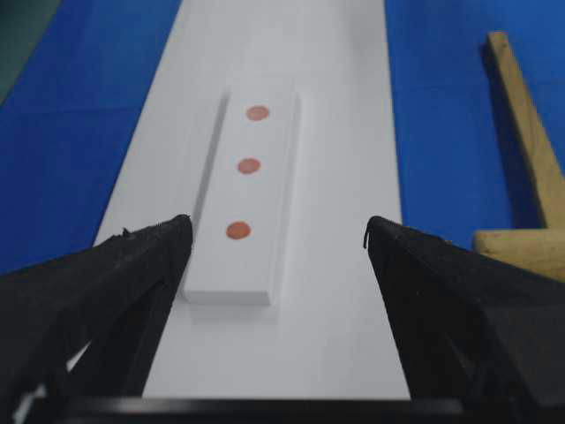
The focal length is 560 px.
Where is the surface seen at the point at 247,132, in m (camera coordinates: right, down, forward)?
(-0.019, -0.060, 0.434)

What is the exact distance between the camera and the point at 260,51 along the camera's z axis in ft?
1.771

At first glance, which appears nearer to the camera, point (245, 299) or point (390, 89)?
point (245, 299)

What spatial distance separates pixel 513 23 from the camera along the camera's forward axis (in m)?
0.527

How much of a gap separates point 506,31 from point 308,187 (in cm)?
26.4

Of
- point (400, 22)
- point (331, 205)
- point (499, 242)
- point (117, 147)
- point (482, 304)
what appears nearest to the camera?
point (482, 304)

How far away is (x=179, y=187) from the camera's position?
0.430m

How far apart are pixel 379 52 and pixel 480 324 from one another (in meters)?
0.461

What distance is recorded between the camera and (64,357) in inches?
3.62

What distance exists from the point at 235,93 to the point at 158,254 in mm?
349

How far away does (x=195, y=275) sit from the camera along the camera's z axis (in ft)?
1.152

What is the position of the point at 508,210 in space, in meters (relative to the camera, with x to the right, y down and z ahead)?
(0.160, 0.001, 0.381)

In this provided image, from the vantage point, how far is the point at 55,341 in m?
0.091

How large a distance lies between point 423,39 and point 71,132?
1.093ft

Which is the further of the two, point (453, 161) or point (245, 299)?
point (453, 161)

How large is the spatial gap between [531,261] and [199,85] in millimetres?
323

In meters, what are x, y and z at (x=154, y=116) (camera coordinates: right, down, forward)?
(-0.104, -0.082, 0.492)

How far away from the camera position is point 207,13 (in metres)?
0.599

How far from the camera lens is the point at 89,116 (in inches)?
19.94

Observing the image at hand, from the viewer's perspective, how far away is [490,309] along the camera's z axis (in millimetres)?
92

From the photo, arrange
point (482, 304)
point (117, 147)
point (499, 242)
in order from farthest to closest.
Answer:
point (117, 147) → point (499, 242) → point (482, 304)

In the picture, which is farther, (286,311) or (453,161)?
(453,161)

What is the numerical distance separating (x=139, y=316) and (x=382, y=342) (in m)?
0.218
